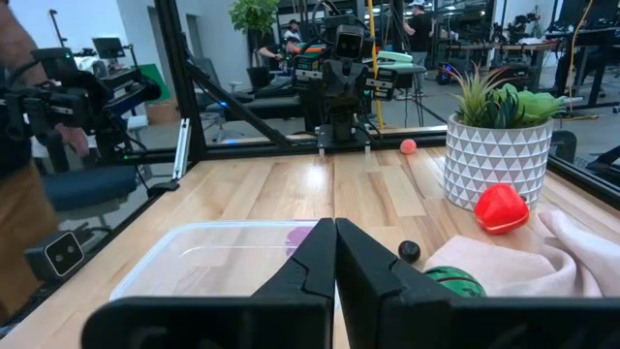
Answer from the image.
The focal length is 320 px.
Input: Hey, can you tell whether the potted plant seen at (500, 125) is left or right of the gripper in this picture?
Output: right
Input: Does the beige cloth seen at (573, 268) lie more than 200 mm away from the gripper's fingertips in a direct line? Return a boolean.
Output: true
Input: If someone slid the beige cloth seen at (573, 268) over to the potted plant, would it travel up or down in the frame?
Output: up
